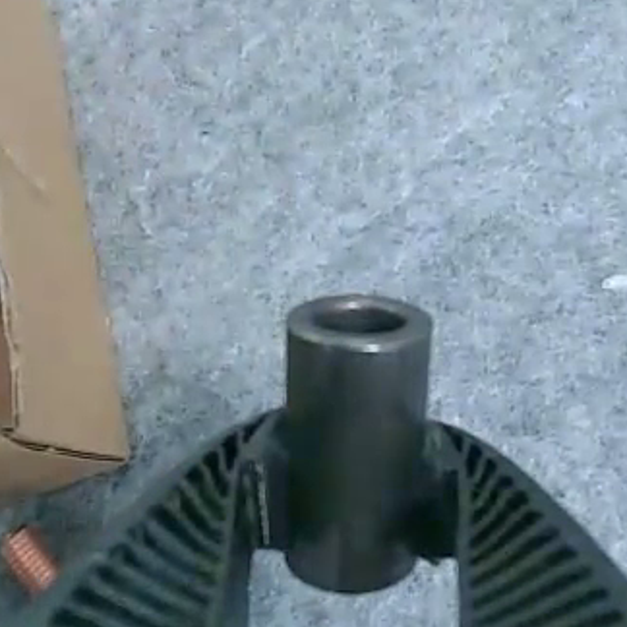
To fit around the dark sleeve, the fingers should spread two centimetres.
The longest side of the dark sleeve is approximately four centimetres.
